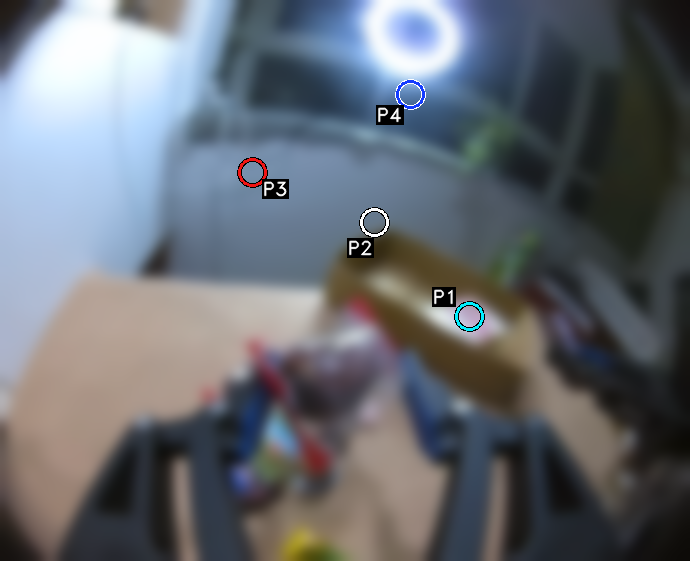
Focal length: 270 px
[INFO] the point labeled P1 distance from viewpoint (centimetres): 31
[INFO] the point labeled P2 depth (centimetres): 73
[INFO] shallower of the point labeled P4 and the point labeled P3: point labeled P3
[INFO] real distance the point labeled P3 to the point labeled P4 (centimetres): 109
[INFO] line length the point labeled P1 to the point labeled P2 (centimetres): 48
